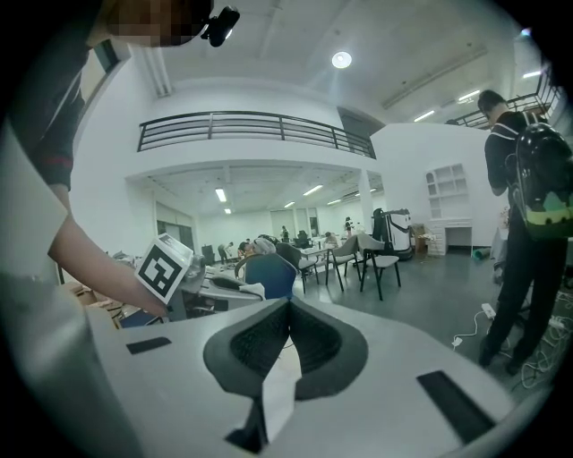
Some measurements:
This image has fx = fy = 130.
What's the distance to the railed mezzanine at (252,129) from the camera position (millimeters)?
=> 2925 millimeters.
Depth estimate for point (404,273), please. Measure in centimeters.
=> 213.8 centimeters.
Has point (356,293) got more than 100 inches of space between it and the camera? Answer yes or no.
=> No.
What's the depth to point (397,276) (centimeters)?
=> 177.5 centimeters.
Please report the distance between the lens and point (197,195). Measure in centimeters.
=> 443.0 centimeters.
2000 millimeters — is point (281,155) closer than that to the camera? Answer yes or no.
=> No.
